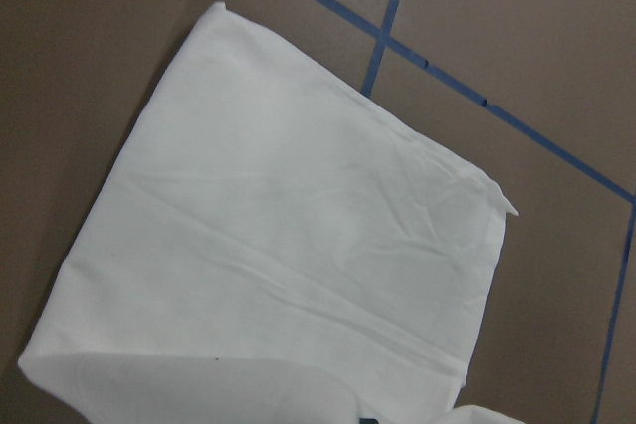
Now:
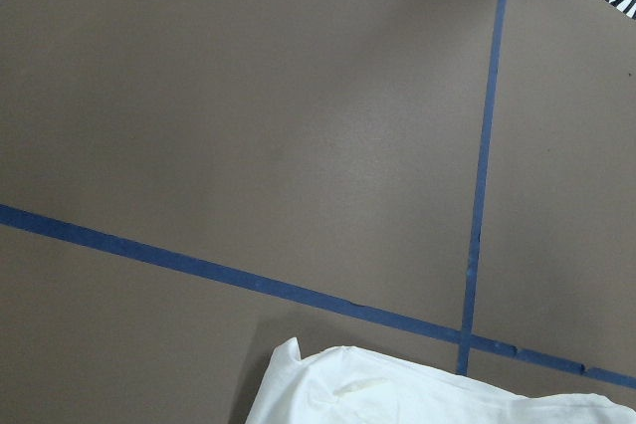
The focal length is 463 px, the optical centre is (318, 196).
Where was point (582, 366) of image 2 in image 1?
[485, 100]
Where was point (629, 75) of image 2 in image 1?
out of view
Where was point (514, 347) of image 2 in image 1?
[426, 61]
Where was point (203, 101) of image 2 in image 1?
out of view
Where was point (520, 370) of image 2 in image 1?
[427, 81]
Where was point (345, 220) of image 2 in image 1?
out of view
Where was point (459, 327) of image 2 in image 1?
[379, 25]
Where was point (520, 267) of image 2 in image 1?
out of view
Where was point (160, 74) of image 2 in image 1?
out of view
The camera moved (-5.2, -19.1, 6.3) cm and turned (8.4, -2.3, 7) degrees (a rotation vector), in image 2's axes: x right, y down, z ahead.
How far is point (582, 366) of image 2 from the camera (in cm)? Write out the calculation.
Same point in image 1: (485, 100)
Lens distortion: small
Corrected for the turn = (485, 100) rotated by (-8.4, 2.3, -7) degrees = (493, 148)
Parallax in y = 148 − 366 = -218 px
Pixels from centre = 148 − 196 = -48 px
Depth = (focal length × move down − pixels from centre × move ahead) / parallax = (463 × (-19.1) − (-48) × 6.3) / (-218) = (-8843.3 − (-302.4)) / (-218) = -8540.9 / (-218) = 39.2 cm
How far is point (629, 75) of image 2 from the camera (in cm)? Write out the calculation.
Same point in image 1: out of view, so can't triangulate
Depth by eye ≈ 50.6 cm
